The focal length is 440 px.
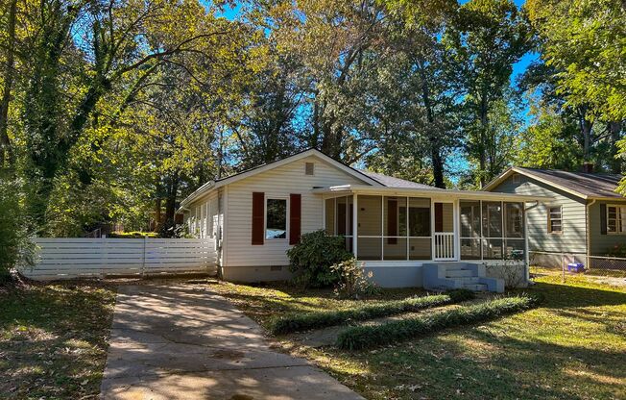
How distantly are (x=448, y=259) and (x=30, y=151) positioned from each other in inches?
465

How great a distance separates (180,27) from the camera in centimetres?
1312

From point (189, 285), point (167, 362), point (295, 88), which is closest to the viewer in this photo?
point (167, 362)

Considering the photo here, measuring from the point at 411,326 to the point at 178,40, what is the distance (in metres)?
11.1

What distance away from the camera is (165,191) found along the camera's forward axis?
31.8 metres

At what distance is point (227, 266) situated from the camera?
1273 cm

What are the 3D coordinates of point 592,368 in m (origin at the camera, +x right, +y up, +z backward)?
(3.38, -2.04, -5.29)

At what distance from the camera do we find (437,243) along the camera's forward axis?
13.8 meters

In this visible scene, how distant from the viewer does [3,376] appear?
4434 millimetres

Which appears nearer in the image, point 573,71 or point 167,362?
point 167,362

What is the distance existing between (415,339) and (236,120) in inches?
398

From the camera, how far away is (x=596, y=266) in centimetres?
1738

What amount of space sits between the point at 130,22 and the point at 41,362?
11059 mm

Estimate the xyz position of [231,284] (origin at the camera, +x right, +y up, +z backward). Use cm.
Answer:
(-230, -238, -1241)

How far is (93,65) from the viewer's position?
11227mm

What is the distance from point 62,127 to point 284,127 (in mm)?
17690

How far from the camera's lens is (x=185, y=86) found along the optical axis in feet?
48.9

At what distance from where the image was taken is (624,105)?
9.44 m

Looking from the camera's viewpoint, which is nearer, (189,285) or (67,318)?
(67,318)

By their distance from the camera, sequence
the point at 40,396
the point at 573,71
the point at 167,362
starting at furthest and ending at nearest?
the point at 573,71 > the point at 167,362 > the point at 40,396

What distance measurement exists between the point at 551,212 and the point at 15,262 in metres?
19.8

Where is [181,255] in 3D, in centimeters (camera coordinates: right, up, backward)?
(-397, -167, -1327)

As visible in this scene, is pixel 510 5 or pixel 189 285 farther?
pixel 510 5
